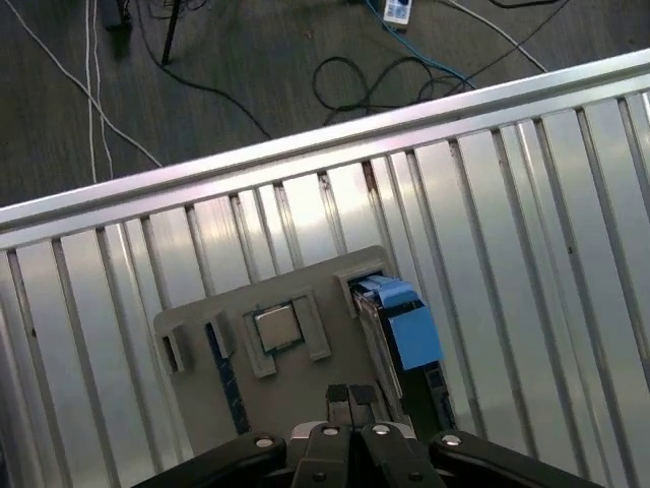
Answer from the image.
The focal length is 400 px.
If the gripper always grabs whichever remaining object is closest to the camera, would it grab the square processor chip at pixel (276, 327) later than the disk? Yes.
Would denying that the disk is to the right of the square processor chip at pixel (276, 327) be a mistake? Yes.
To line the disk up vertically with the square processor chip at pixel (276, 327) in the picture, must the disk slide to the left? Yes.
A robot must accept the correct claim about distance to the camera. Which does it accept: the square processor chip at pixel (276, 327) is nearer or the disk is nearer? The disk is nearer.
